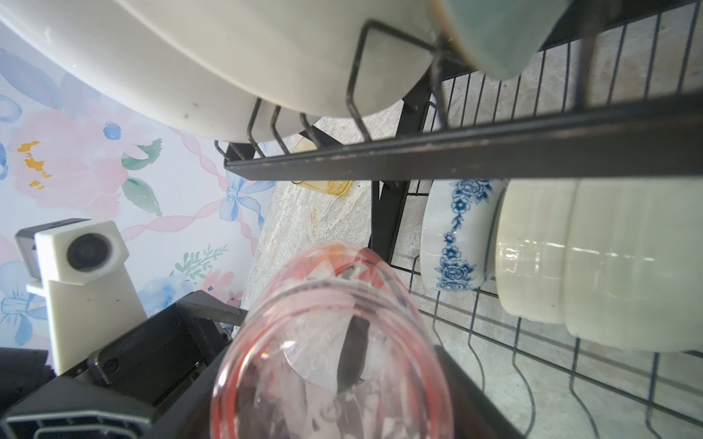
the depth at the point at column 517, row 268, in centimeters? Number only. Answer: 14.8
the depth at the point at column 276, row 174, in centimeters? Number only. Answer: 11.8
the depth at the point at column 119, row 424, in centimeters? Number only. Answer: 10.4
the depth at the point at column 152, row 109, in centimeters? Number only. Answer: 9.4
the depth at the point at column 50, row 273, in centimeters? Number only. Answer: 13.9
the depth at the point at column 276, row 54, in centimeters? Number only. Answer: 6.2
